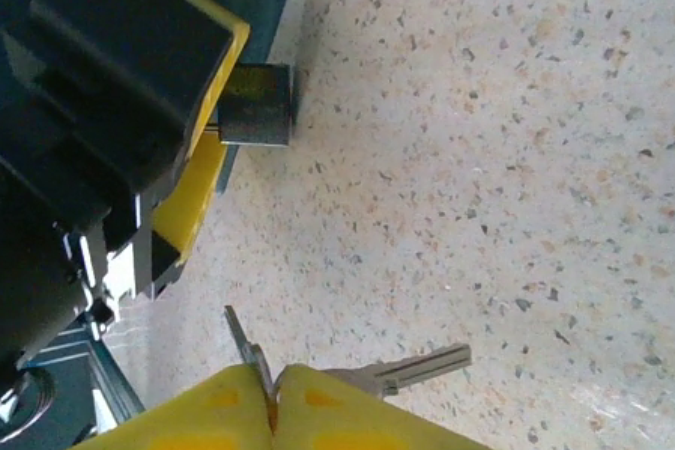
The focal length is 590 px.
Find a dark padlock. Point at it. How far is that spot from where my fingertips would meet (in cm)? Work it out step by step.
Where the fingertips would meet: at (275, 399), depth ≈ 9.3 cm
Dark padlock: at (265, 107), depth ≈ 22.8 cm
Ahead = object depth - fingertip depth = 22.8 - 9.3 = 13.5 cm
Right of the fingertips ≈ -0.2 cm
Down from the fingertips ≈ -6.3 cm
Distance = √(ahead² + right² + down²) = √(13.5² + (-0.2)² + (-6.3)²) = 14.9 cm
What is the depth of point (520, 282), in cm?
14.7
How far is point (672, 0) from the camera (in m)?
0.11
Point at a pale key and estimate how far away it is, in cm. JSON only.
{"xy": [424, 366], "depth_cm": 11.3}
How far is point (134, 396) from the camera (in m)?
0.60
